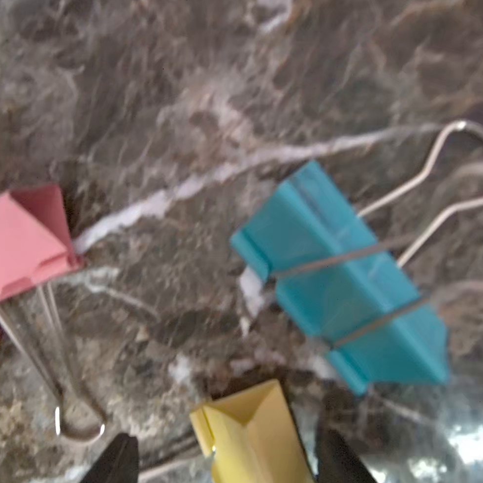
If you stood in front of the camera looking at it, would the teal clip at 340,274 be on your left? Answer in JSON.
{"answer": "yes"}
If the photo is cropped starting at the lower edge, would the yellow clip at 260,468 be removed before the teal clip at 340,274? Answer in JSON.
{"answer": "yes"}
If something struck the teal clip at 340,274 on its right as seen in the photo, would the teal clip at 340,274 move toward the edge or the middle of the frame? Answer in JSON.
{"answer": "the middle"}
